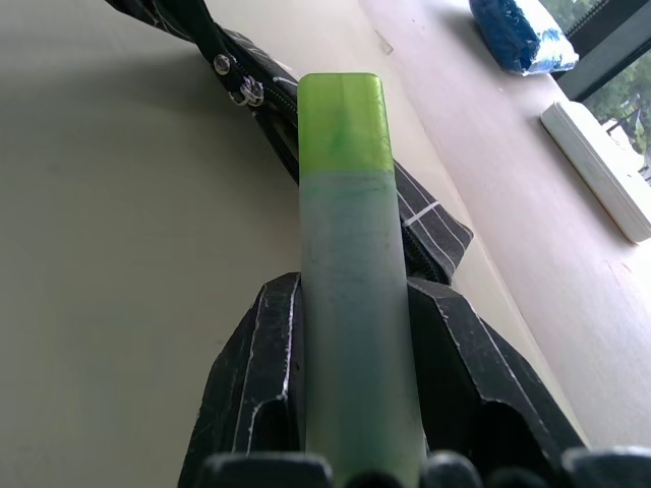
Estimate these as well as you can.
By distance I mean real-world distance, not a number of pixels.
**Distance between the spot at pixel 359,459 and the spot at pixel 566,153 please
Reply in plain English.**
The distance from the spot at pixel 359,459 to the spot at pixel 566,153 is 43.2 cm.

**Distance between the spot at pixel 541,131 and the spot at pixel 502,36 please
Reply in plain English.**
The distance from the spot at pixel 541,131 to the spot at pixel 502,36 is 12.2 cm.

**Distance between the spot at pixel 519,33 and the spot at pixel 329,82 please
Reply in plain English.**
The distance from the spot at pixel 519,33 to the spot at pixel 329,82 is 44.9 cm.

**Estimate the camera's range to the spot at pixel 519,33. Reply in plain English.**
The distance between the lens and the spot at pixel 519,33 is 44.5 cm.

**What distance is the spot at pixel 323,329 from the camera at? Reply in plain English.**
The photo places the spot at pixel 323,329 at a depth of 8.3 cm.

**What depth does the camera see the spot at pixel 566,153 at? Reply in plain English.**
The spot at pixel 566,153 is at a depth of 40.7 cm.

**From this vantage point, how far off is the spot at pixel 541,131? Reply in plain English.**
Along the camera's viewing axis, the spot at pixel 541,131 is 43.2 cm out.

